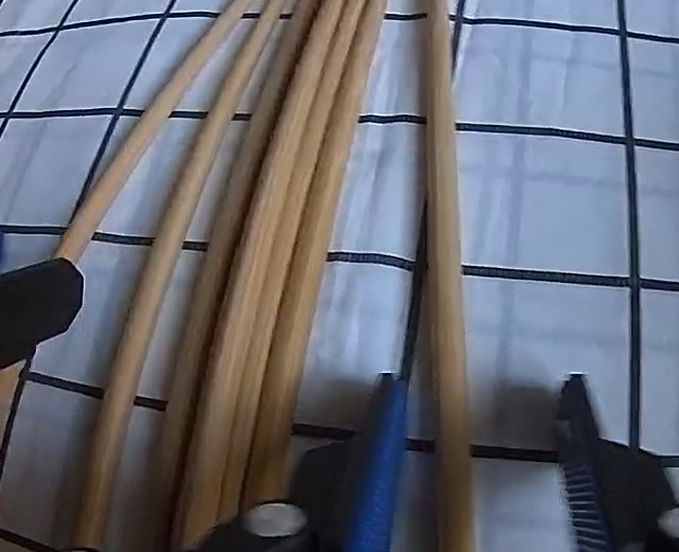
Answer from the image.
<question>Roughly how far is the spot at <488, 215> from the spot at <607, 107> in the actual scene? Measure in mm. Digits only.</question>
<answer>45</answer>
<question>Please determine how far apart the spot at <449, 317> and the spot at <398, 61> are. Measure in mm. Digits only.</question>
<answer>76</answer>
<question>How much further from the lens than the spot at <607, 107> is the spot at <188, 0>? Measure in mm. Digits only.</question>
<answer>46</answer>
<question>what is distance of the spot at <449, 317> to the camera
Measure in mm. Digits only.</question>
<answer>134</answer>
